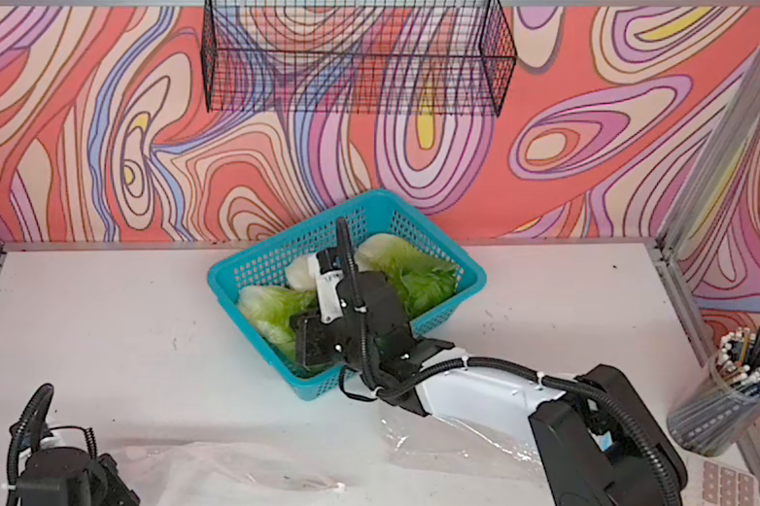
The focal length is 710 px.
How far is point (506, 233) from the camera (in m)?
1.257
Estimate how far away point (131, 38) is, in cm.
98.1
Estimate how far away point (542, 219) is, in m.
1.236
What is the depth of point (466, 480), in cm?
94.0
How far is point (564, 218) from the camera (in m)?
1.239
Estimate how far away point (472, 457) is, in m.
0.937
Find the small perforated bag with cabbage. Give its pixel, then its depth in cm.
(222, 478), 75.6 cm
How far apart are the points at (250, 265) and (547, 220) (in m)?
0.536
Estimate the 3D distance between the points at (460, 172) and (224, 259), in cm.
41.4
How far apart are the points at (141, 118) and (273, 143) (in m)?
0.205
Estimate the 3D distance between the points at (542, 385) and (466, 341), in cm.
48.5
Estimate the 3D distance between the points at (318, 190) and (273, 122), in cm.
14.9
